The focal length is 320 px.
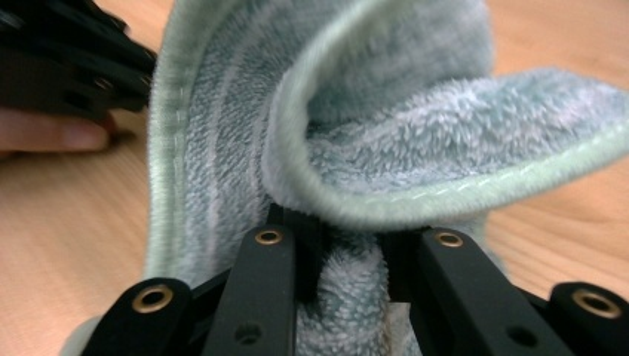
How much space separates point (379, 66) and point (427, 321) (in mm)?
69

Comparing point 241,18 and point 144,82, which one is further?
point 144,82

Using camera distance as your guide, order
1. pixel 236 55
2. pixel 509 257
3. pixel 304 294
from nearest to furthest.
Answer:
pixel 304 294, pixel 236 55, pixel 509 257

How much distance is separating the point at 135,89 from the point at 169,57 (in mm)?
80

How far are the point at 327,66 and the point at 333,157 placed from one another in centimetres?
2.6

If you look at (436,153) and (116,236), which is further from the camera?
(116,236)

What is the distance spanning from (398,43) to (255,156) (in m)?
0.055

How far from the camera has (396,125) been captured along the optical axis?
0.095 meters

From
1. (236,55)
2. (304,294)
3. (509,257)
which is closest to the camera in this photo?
(304,294)

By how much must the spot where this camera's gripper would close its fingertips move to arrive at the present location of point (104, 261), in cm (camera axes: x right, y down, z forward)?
(-10.5, 3.0, 3.5)

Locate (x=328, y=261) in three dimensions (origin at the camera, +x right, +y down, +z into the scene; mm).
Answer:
(4, 21, 83)

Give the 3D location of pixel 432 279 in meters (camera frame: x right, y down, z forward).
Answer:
(0.025, 0.021, 0.067)

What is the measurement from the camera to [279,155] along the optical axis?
0.295 ft

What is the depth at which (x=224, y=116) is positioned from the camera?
105 millimetres

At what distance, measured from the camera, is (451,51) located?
0.096 m

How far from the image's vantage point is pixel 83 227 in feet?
0.517

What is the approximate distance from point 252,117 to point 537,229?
0.503ft

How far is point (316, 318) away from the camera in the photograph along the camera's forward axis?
0.077m

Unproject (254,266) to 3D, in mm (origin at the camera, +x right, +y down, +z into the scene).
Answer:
(-12, 17, 64)

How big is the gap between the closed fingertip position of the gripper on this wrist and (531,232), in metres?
0.115

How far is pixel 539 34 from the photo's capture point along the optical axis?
28.8cm

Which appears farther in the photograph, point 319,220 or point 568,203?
point 568,203

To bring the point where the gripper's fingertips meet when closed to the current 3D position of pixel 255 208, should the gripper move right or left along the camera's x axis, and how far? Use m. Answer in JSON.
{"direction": "left", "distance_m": 0.027}

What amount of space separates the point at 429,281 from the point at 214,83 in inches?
3.30

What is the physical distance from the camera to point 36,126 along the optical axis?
0.155m

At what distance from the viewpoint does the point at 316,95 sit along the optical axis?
9.5 cm

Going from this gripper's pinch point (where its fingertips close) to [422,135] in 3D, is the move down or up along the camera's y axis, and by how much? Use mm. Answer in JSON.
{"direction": "up", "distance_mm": 21}
